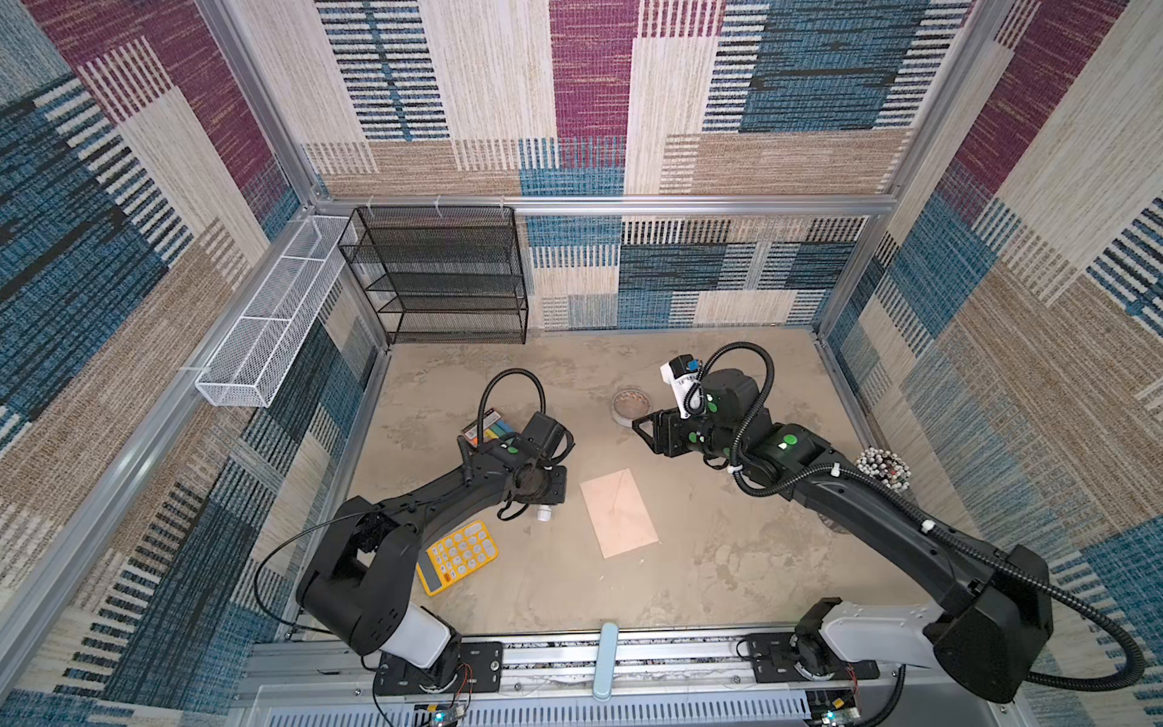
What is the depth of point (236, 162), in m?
0.758
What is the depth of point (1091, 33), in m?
0.589
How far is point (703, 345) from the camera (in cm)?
120.8
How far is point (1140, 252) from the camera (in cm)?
54.2
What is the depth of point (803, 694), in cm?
72.5
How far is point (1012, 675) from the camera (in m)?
0.403
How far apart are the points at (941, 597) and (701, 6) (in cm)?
84.2
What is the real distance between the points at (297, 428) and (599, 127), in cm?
81.7
